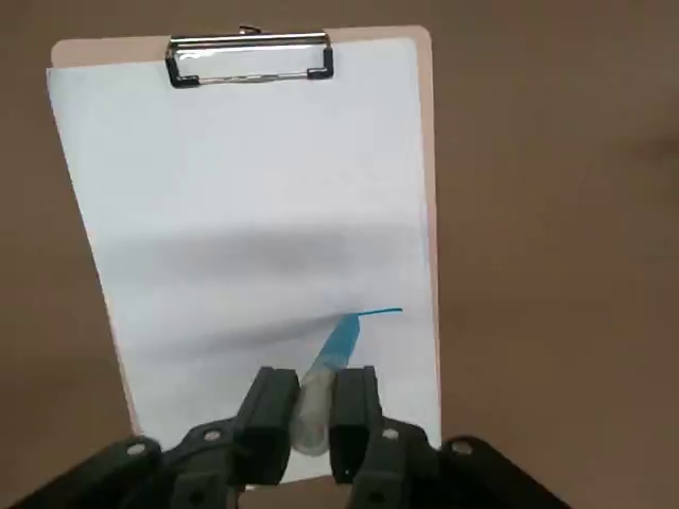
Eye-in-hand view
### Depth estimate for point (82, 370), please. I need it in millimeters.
269 mm

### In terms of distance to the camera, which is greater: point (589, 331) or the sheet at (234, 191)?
point (589, 331)

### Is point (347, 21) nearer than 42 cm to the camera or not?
yes

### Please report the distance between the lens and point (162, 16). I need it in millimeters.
232 mm

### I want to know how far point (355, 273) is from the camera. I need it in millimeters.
280 mm

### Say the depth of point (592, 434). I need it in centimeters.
34.5 cm

